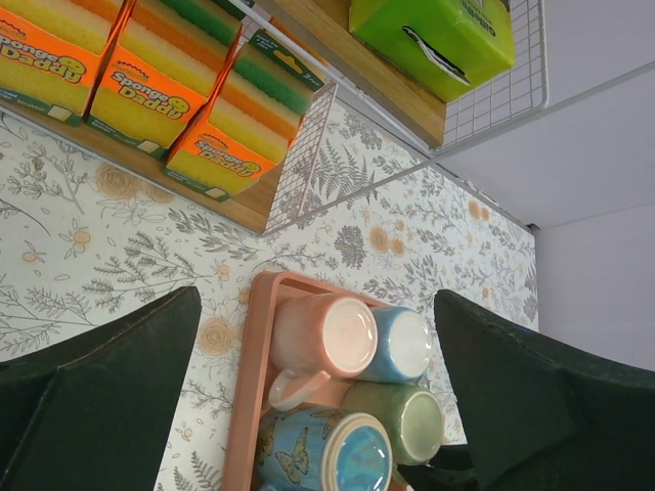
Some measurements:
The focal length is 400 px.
Let me know the depth of the surface at (135, 242).
=> The camera is 38.3 cm from the surface at (135, 242).
Depth estimate for the surface at (208, 415), please.
=> Close to 39.4 cm.
how far away is the surface at (237, 450) from the camera in this shot
=> That's 38.6 cm.
depth from camera for the surface at (600, 209)
=> Maybe 84.9 cm.
Give the depth of the surface at (643, 232) relative to the camera.
=> Looks like 80.0 cm.
Check which of the surface at (588, 327) and the surface at (572, 26) is farther from the camera.
=> Farther: the surface at (588, 327)
what's the real distance the surface at (208, 415) to the surface at (135, 242)
=> My estimate is 18.3 cm.
